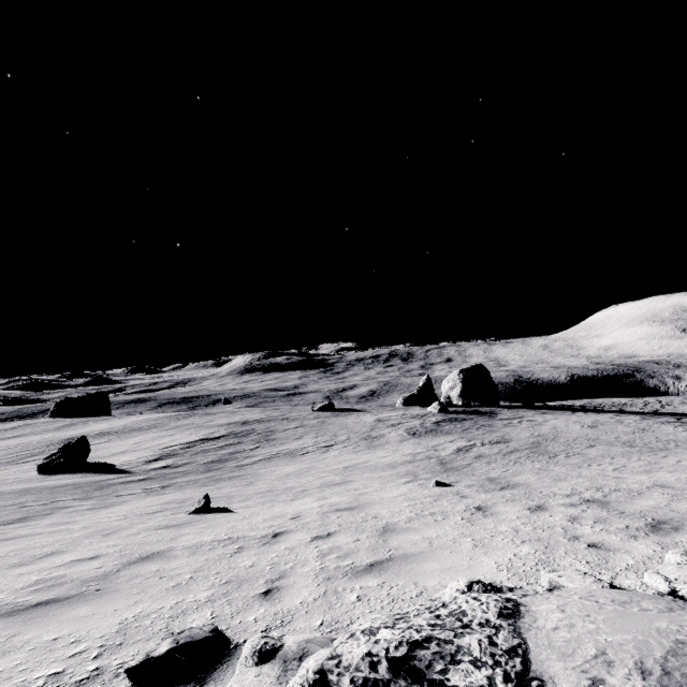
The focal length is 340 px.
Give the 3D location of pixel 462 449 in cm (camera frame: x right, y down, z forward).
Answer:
(614, 547, 1778)

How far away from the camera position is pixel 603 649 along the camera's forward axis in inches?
76.7

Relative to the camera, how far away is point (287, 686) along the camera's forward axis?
7.22 ft

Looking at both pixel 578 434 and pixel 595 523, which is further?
pixel 578 434

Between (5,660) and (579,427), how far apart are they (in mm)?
26199

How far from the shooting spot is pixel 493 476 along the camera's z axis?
1120 cm

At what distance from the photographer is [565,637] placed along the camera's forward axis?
2098 millimetres

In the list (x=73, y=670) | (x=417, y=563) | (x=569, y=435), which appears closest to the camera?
(x=73, y=670)

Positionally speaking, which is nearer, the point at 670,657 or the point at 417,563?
the point at 670,657

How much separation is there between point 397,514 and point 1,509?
14521 millimetres

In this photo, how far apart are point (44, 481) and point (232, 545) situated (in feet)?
64.1

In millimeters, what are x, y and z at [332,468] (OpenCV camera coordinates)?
(-533, 5916, 16250)

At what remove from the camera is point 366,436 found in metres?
25.9

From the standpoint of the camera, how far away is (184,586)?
4.47 metres

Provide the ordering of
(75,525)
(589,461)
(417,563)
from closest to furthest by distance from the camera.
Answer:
1. (417,563)
2. (75,525)
3. (589,461)

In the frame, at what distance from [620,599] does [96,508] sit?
14.5 m

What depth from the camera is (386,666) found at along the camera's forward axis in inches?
84.0

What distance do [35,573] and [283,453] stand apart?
56.8ft

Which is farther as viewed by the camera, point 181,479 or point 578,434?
point 578,434

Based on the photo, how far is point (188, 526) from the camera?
7977mm

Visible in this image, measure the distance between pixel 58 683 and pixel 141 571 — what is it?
110 inches

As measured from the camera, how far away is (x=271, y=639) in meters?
2.72

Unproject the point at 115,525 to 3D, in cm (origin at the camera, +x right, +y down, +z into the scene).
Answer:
(-578, 461, 870)
